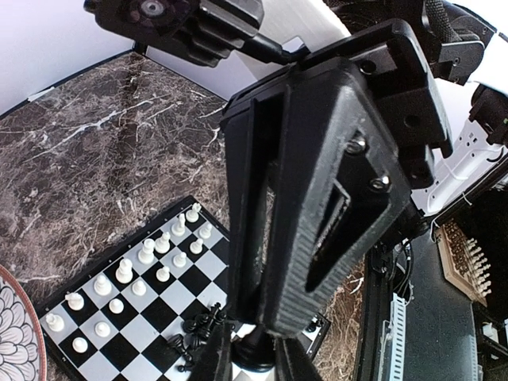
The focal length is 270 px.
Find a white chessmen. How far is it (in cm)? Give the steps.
Pixel: (145, 255)
Edge pixels: (145, 264), (147, 239)
Span in the image = √((147 − 145)² + (264 − 239)²) = 25 px
Physical span ≈ 2.9 cm
Depth = focal length × physical span / span in the image = 270 × 2.9 / 25 = 31.3 cm
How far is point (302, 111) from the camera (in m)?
0.080
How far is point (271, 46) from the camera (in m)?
0.099
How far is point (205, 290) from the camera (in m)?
0.314
